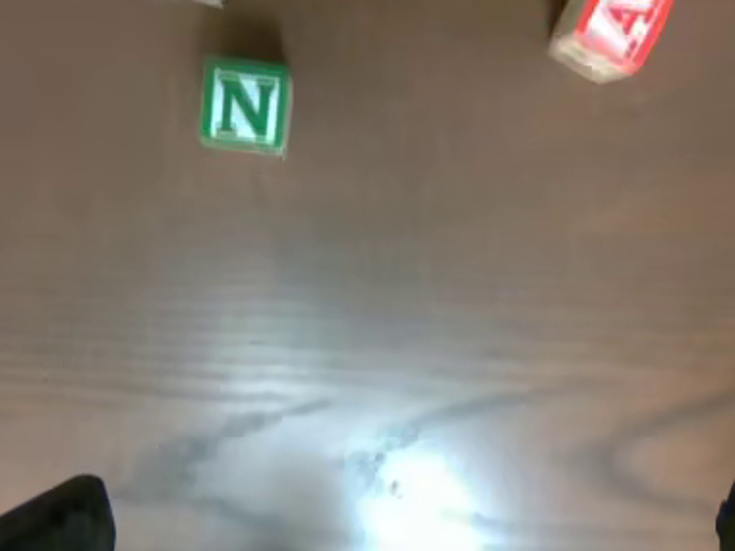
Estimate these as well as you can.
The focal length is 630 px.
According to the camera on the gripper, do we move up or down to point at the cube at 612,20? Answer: up
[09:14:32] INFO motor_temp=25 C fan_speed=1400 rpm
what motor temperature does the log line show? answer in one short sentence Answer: the motor temperature is 25 c.
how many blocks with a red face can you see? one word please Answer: one
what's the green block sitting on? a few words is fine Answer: a brown wood-grain surface
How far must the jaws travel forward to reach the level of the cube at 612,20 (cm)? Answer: 18.2
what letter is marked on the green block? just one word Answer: n
